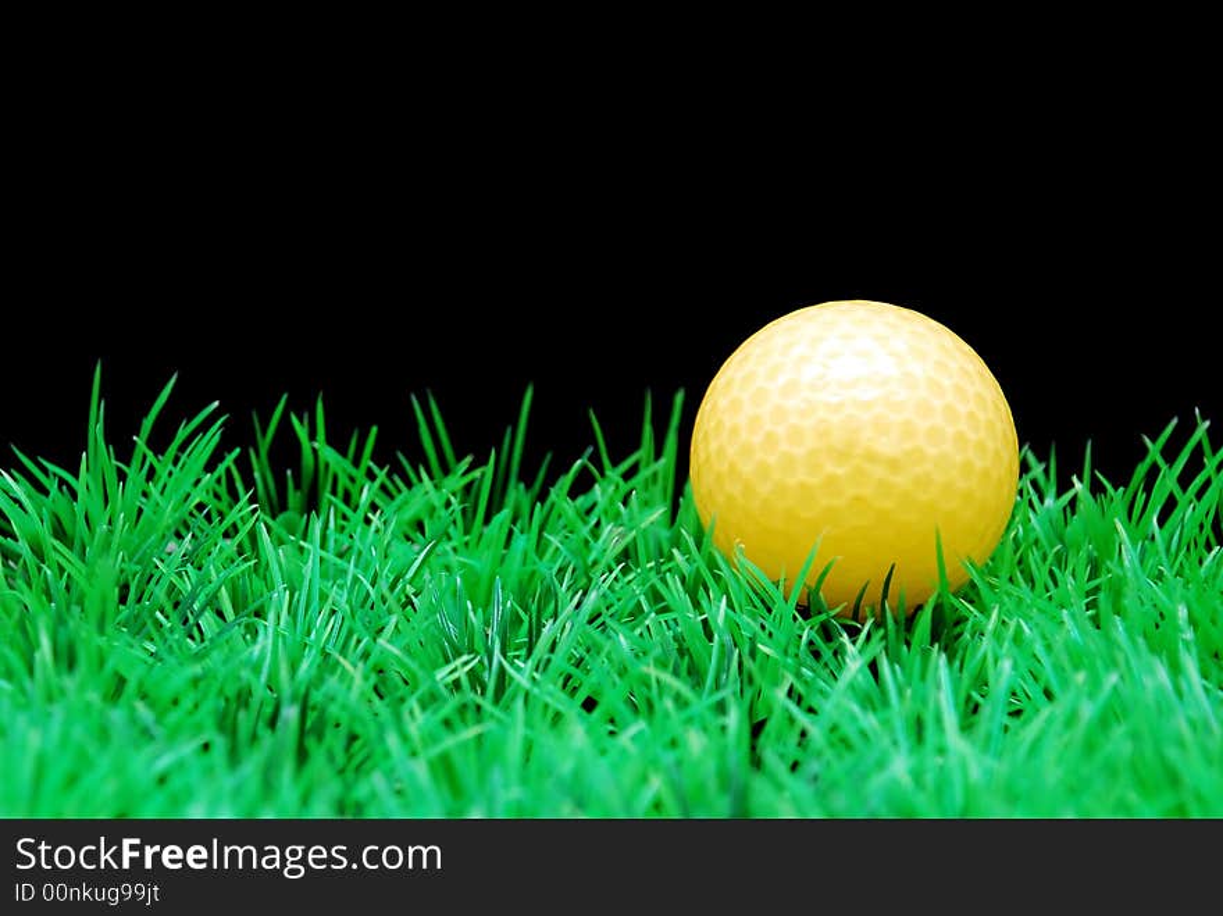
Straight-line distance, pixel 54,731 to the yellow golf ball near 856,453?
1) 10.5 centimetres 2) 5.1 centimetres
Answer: 1) 10.5 centimetres
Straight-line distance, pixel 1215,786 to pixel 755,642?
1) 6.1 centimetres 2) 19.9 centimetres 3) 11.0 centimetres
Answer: 1) 6.1 centimetres
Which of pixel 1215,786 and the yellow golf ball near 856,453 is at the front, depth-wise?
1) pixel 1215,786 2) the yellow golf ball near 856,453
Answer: 1) pixel 1215,786
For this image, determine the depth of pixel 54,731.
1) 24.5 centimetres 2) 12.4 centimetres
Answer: 1) 24.5 centimetres
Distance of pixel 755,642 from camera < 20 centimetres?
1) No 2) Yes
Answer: 1) No
